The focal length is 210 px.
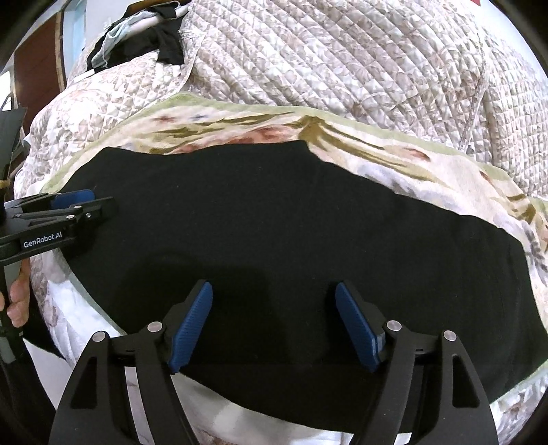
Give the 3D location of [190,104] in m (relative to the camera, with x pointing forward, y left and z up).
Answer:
(0.434, 0.206, 0.315)

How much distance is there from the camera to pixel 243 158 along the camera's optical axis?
204mm

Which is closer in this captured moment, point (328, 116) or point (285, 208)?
point (285, 208)

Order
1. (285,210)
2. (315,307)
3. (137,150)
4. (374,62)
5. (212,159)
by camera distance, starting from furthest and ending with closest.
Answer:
(374,62) > (137,150) > (212,159) > (285,210) > (315,307)

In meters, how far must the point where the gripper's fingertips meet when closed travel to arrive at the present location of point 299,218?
0.054

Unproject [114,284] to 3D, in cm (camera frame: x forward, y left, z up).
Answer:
(11.4, 11.2, -3.9)

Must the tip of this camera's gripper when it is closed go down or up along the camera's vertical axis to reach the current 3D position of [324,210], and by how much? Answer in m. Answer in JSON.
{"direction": "up", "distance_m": 0.052}

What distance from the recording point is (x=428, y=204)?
0.548 feet

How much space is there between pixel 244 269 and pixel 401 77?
1.615 ft

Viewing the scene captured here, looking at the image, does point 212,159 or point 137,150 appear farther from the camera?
point 137,150

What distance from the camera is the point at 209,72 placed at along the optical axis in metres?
0.440

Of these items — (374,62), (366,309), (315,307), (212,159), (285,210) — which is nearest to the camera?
(366,309)

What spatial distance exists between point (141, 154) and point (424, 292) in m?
0.336

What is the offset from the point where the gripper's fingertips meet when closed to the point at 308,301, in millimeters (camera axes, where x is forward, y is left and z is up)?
(-15, -19, -4)

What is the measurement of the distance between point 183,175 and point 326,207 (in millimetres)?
136

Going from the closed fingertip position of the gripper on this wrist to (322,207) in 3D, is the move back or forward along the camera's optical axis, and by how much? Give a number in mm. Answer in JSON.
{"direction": "forward", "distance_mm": 31}

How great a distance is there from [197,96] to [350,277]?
582 mm

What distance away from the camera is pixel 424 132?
372 millimetres

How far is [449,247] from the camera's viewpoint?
5.05 inches

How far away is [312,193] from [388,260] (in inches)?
3.16

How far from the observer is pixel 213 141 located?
289 millimetres

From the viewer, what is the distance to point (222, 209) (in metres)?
0.158

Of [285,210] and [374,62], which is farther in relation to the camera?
[374,62]

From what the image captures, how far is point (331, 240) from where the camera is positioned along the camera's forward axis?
0.140m

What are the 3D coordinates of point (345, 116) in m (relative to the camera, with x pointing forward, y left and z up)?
(0.423, -0.171, 0.265)

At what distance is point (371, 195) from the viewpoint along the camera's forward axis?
0.171m

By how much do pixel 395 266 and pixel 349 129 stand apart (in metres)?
0.311
